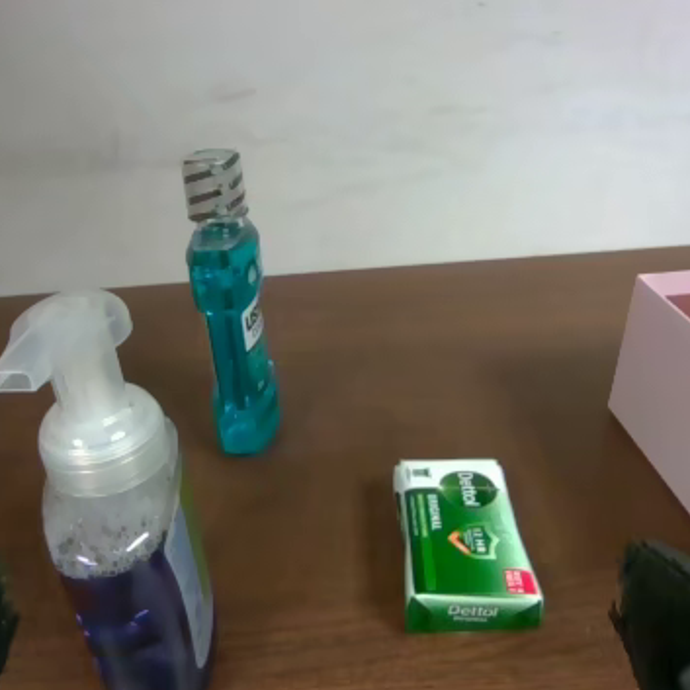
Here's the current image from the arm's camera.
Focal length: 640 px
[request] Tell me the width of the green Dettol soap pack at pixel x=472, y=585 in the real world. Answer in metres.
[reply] 0.050 m
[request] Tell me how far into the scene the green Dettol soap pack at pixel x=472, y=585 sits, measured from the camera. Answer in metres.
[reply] The camera is 0.264 m from the green Dettol soap pack at pixel x=472, y=585.
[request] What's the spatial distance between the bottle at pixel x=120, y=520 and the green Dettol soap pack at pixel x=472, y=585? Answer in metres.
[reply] roughly 0.150 m
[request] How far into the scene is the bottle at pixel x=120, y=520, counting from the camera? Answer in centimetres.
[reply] Approximately 19.2 cm.
